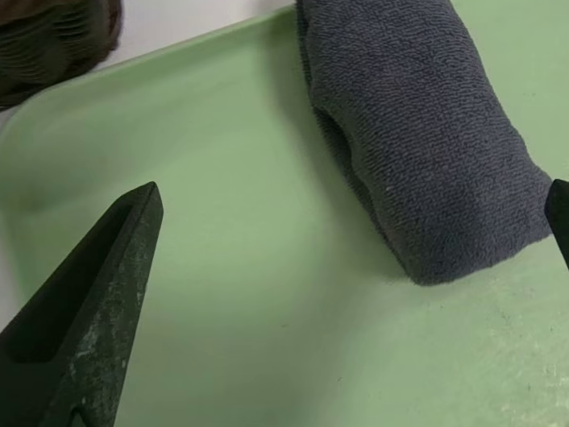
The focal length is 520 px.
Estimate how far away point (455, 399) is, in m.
0.188
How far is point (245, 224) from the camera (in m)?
0.201
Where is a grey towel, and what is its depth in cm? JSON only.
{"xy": [447, 181], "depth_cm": 15.9}
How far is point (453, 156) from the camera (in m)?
0.159
